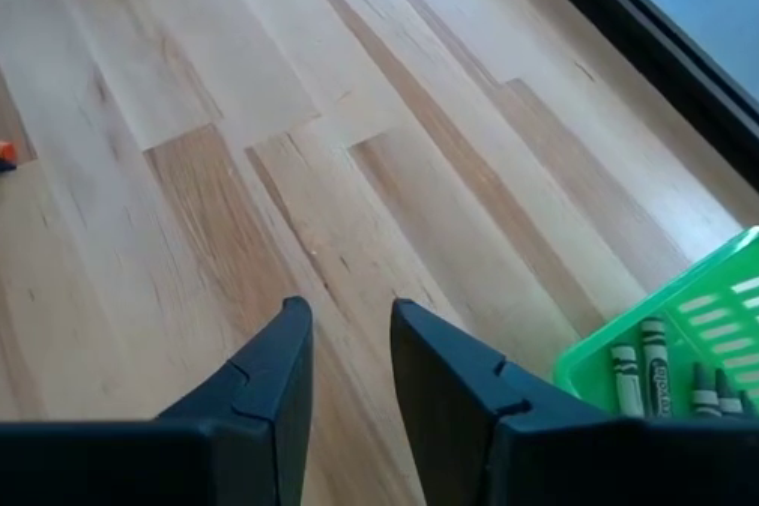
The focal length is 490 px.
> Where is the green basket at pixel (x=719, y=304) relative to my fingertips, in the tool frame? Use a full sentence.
The hand-frame displacement from the fingertips to the green basket at pixel (x=719, y=304) is 6.4 inches right, 1.7 inches down and 3.4 inches forward.
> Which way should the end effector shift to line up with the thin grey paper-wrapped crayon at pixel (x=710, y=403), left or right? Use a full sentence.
From the hand's current position, the thin grey paper-wrapped crayon at pixel (x=710, y=403) is to the right.
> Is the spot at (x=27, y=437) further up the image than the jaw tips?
No.
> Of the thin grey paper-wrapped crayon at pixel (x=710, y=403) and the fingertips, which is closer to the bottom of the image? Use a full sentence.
The thin grey paper-wrapped crayon at pixel (x=710, y=403) is closer to the bottom edge than the fingertips.
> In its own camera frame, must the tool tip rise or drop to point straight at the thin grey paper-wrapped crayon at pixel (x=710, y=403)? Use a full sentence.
For pointing at the thin grey paper-wrapped crayon at pixel (x=710, y=403), the required shift in the wrist image is down.
